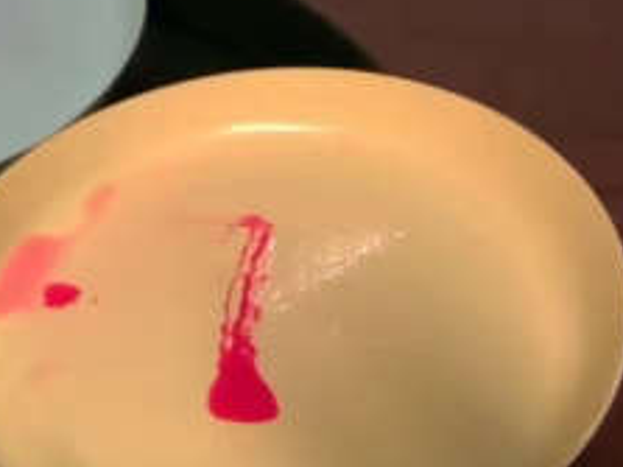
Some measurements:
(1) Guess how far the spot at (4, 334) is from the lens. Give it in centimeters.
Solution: 24.9 centimeters
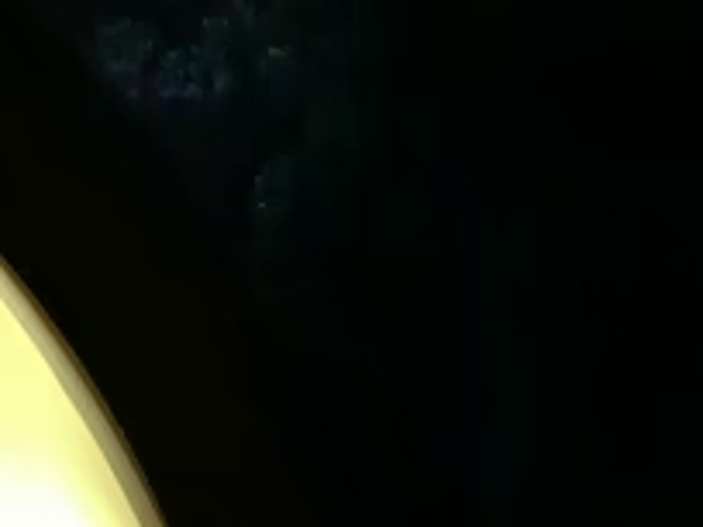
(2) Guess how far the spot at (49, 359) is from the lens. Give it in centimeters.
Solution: 11.1 centimeters
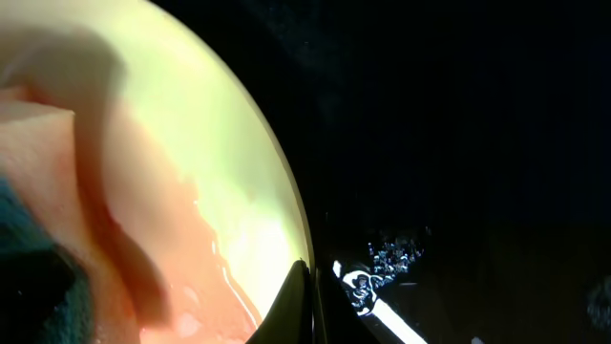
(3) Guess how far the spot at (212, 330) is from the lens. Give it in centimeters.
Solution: 13.0 centimeters
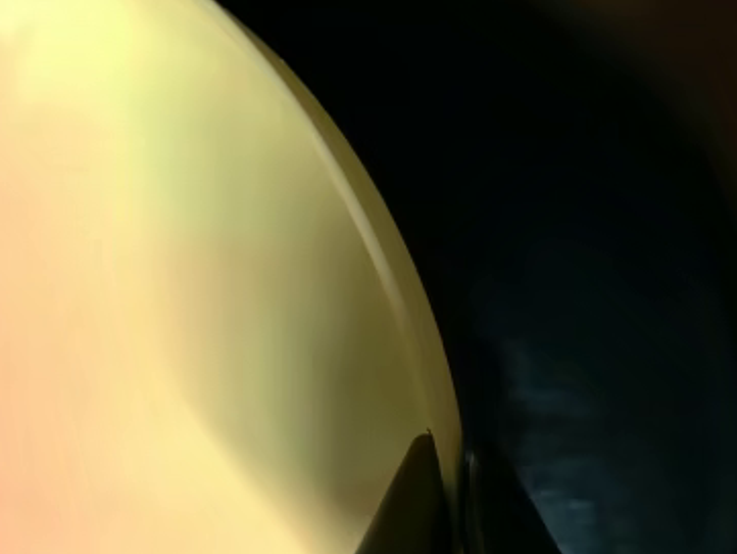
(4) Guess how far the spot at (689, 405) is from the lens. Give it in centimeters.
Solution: 21.8 centimeters
